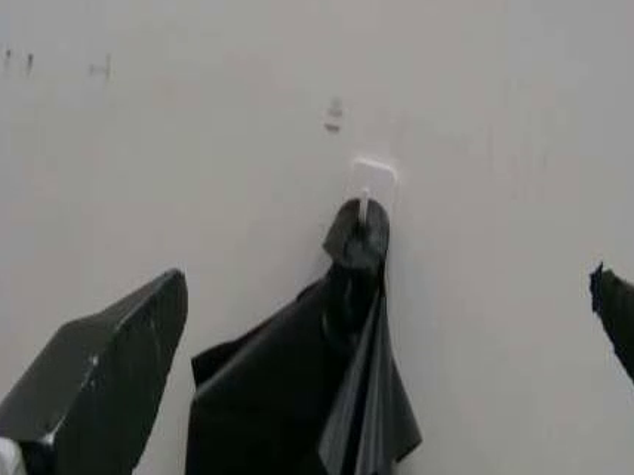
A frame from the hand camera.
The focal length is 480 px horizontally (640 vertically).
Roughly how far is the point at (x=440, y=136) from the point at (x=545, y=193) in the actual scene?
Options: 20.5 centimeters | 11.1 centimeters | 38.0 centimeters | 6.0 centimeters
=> 11.1 centimeters
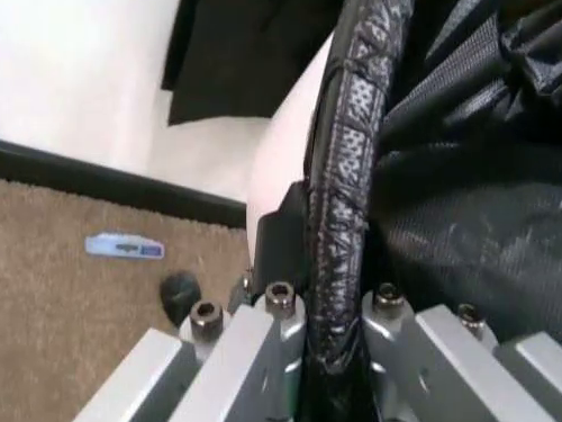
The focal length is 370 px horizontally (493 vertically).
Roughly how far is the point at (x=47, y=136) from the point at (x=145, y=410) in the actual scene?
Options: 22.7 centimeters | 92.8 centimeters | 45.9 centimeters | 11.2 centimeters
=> 45.9 centimeters
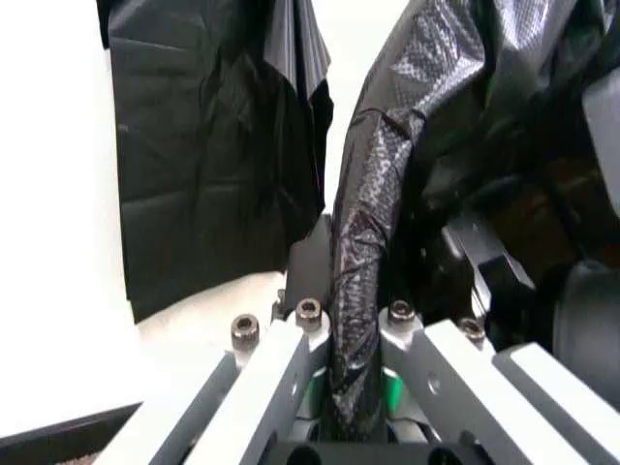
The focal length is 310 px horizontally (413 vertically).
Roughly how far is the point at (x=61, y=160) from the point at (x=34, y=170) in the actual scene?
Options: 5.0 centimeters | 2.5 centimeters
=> 2.5 centimeters
